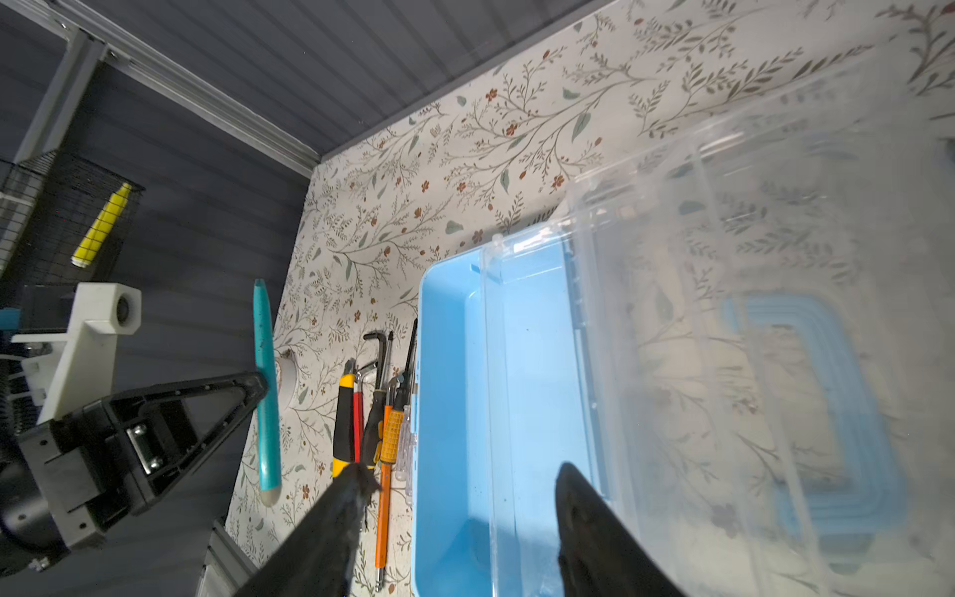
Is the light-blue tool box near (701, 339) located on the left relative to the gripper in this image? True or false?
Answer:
False
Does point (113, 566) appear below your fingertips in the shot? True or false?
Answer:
True.
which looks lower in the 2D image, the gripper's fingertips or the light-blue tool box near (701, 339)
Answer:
In the 2D image, the gripper's fingertips appear lower than the light-blue tool box near (701, 339).
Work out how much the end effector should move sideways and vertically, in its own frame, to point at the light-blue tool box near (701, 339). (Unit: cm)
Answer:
Go 17.9 cm right and 5.2 cm down.
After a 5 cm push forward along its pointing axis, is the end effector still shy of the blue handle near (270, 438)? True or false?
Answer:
True
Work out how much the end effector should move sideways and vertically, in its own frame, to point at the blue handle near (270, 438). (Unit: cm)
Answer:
Move the gripper 13.2 cm left and 10.6 cm down.
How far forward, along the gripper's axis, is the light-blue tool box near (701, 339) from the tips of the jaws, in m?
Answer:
It's 0.140 m.
